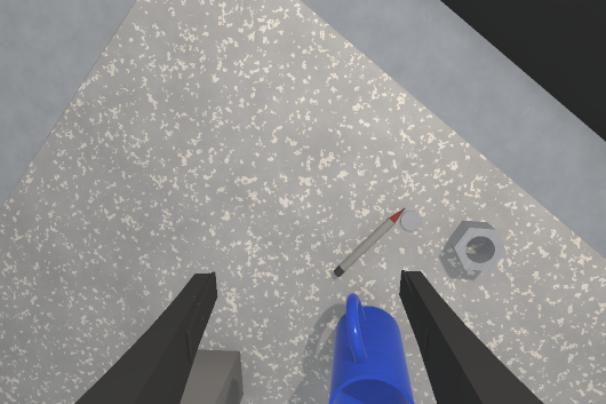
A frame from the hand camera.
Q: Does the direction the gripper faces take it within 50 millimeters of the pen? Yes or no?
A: no
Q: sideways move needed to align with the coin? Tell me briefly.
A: 95 millimeters right.
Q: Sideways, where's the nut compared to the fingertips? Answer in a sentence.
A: It's 158 millimeters right.
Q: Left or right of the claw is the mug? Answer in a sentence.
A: For the mug, it's right.
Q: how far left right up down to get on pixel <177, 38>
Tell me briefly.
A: About 122 millimeters left and 101 millimeters up.
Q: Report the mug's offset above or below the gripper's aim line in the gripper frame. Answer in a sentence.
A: Jog 206 millimeters down.
